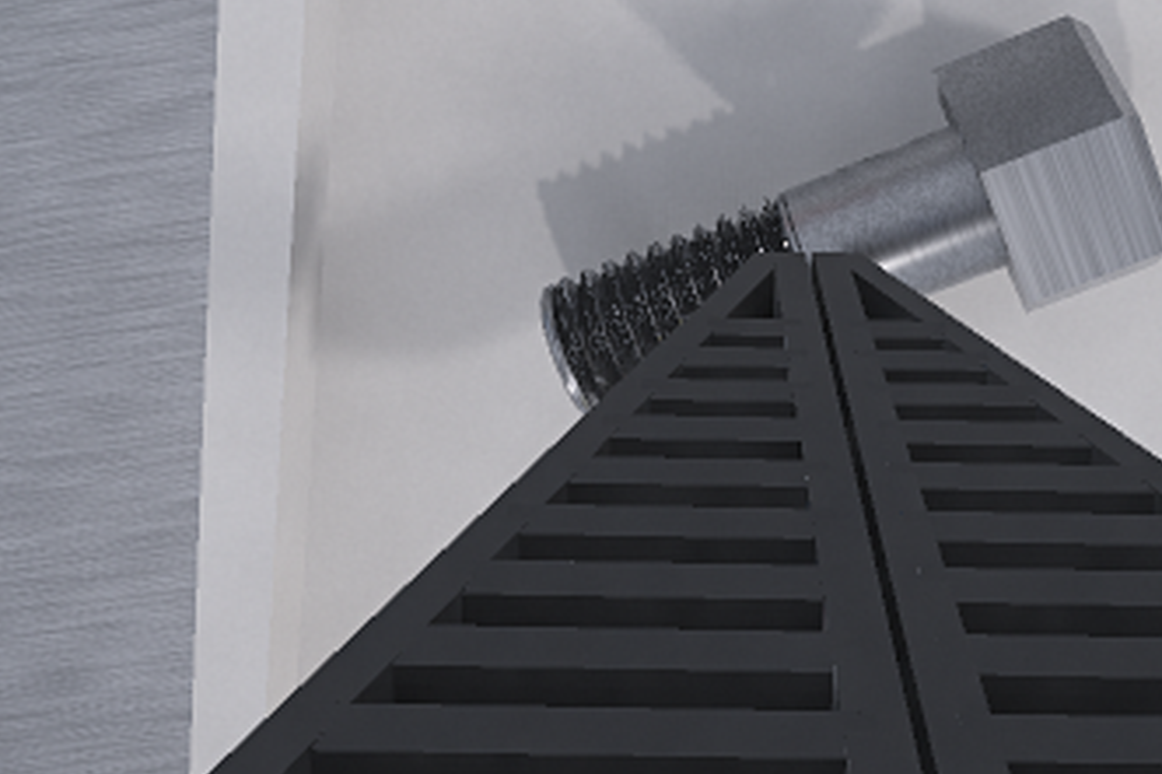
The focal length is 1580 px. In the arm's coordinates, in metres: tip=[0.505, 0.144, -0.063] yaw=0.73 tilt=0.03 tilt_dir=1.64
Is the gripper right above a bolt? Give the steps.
Bolt: at (918, 208)
Where the gripper would land: (797, 266)
Error right in the picture ≈ 0.011 m
Error up in the picture ≈ 0.006 m
Picture right, in the arm's axes = (cos(yaw), sin(yaw)) = (cos(0.73), sin(0.73)) = (0.745, 0.667)
Picture up, in the arm's axes = (-sin(yaw), cos(yaw)) = (-0.667, 0.745)
Move = error right · picture right + error up · picture up = 0.011 · (0.745, 0.667) + 0.006 · (-0.667, 0.745) = (0.004, 0.012) m
Target = tip + move = (0.505, 0.144) + (0.004, 0.012) = (0.509, 0.156) m
Length of the move = √(0.004² + 0.012²) = 0.013 m
Lined up (within 0.02 m)? 0.013 < 0.02, so yes
